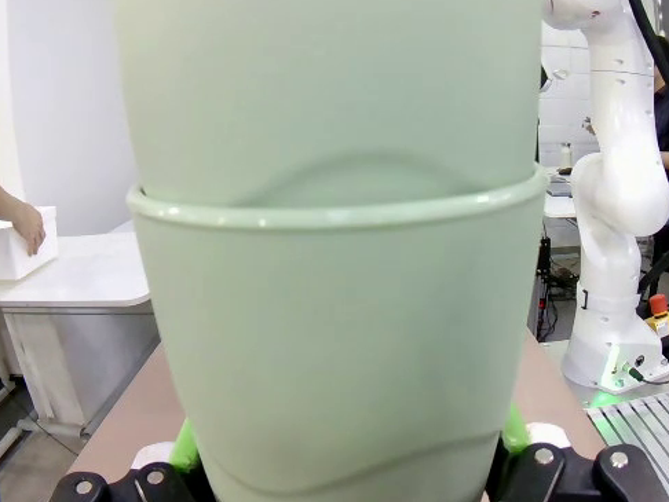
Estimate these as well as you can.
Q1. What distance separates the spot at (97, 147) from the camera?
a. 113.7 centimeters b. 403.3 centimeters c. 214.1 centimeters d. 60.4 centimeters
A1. c

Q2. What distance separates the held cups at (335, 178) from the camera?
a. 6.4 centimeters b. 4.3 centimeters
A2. a

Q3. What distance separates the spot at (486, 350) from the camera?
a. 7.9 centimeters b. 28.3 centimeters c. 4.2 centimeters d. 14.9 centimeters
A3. a

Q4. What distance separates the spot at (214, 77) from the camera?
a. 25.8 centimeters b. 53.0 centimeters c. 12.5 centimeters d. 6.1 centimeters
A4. d

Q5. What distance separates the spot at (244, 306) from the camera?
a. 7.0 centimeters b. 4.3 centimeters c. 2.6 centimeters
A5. a

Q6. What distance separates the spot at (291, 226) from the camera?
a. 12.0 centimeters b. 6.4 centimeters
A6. b

